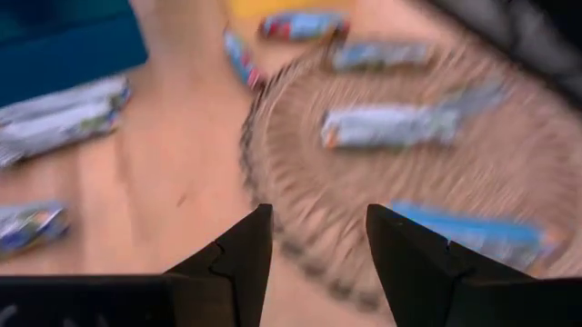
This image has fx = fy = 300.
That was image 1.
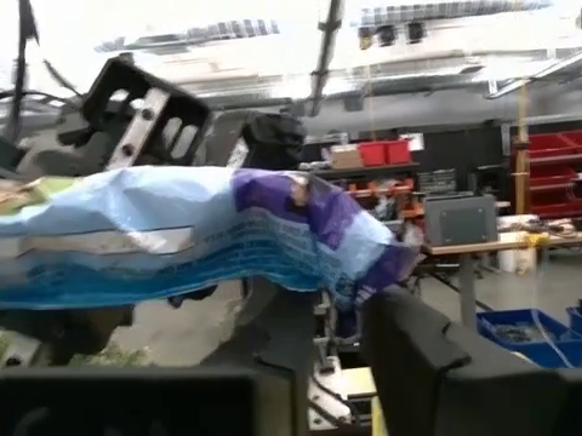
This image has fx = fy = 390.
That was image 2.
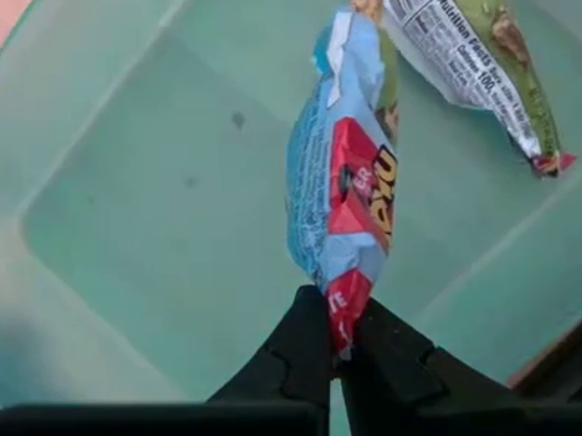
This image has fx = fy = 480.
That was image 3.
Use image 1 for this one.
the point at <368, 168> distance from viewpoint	29.5 centimetres
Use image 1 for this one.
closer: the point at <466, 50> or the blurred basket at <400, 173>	The blurred basket at <400, 173>
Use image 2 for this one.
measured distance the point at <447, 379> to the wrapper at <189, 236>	7.1 centimetres
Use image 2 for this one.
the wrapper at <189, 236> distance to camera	10.3 centimetres
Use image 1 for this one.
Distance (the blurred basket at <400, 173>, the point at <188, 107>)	25.9 centimetres
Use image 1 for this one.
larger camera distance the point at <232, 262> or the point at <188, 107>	The point at <188, 107>
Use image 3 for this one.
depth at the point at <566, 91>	18.6 centimetres
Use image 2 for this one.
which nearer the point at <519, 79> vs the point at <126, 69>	The point at <126, 69>
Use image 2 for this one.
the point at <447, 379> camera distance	5.7 centimetres
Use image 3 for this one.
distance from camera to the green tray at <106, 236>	22.2 centimetres
